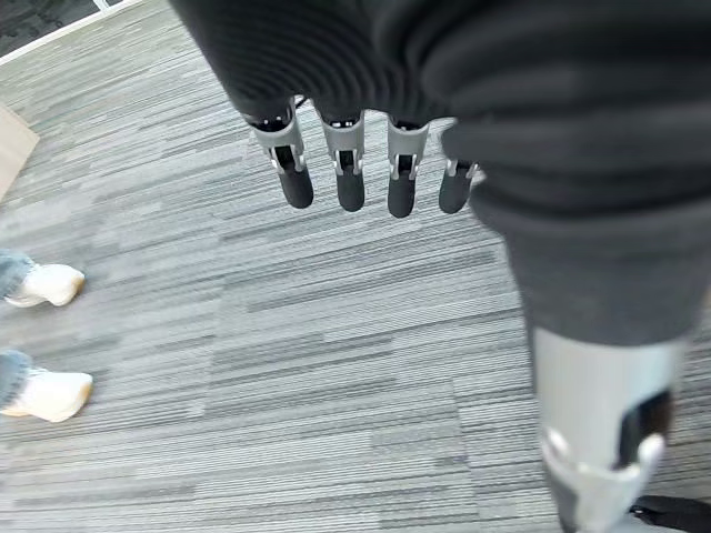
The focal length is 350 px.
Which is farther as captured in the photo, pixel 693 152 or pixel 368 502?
pixel 368 502

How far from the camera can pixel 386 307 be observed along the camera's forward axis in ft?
1.865

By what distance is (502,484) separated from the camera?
0.418m

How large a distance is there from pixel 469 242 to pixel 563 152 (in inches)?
22.16

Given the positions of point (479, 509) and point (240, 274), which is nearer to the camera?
point (479, 509)

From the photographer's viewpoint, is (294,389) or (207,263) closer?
(294,389)

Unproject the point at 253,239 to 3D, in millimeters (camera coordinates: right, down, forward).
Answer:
(-225, -99, 720)

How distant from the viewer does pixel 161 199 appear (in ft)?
2.834

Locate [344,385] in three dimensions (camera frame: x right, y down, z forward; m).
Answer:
(-0.027, 0.148, 0.523)

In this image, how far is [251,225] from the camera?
0.740m

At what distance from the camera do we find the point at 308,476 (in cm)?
47.8

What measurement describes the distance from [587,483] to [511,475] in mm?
391

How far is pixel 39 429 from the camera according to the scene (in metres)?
0.624

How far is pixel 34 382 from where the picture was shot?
603 millimetres

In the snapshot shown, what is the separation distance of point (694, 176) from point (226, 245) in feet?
2.500

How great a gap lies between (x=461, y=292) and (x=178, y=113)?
0.986 meters

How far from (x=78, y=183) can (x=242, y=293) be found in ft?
2.326

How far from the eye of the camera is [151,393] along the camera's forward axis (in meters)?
0.604

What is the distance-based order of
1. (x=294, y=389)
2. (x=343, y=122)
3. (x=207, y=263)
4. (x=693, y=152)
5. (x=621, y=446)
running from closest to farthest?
(x=693, y=152), (x=621, y=446), (x=343, y=122), (x=294, y=389), (x=207, y=263)

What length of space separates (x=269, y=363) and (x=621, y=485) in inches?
21.13

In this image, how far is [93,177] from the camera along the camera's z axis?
0.968 meters

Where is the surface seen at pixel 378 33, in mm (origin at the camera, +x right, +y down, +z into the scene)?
(3, -44, 61)

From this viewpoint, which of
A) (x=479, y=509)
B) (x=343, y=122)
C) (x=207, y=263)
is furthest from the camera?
(x=207, y=263)
